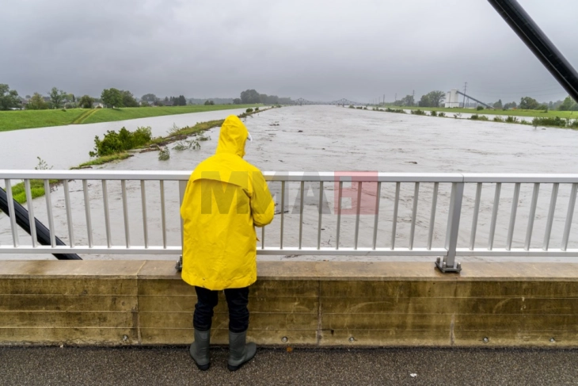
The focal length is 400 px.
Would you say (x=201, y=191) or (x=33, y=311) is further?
(x=33, y=311)

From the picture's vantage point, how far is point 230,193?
267cm

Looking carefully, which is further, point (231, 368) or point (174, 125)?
point (174, 125)

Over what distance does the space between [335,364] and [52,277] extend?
2.44 meters

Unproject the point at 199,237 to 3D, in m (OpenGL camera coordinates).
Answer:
(-0.61, -0.30, -2.73)

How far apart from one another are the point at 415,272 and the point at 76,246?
119 inches

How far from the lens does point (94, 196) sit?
17438 mm

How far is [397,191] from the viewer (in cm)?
339

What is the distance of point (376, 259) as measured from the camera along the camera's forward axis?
10.3 m

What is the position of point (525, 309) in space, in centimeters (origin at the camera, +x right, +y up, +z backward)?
(204, -101, -344)

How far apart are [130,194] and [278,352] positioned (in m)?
16.7

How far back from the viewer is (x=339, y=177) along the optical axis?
3449 mm

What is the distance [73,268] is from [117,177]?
91 centimetres

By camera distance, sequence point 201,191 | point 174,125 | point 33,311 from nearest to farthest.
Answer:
point 201,191 < point 33,311 < point 174,125

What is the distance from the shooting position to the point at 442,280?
11.1 ft

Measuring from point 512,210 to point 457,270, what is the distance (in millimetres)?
746

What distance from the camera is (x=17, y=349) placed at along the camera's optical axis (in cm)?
326

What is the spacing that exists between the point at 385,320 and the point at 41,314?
2912mm

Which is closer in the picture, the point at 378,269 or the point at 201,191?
the point at 201,191

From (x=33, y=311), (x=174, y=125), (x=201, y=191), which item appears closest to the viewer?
(x=201, y=191)

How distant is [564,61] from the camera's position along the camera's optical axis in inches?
123

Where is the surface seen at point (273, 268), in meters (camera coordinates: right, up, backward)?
(-0.14, -0.67, -3.54)

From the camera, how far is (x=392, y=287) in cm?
340
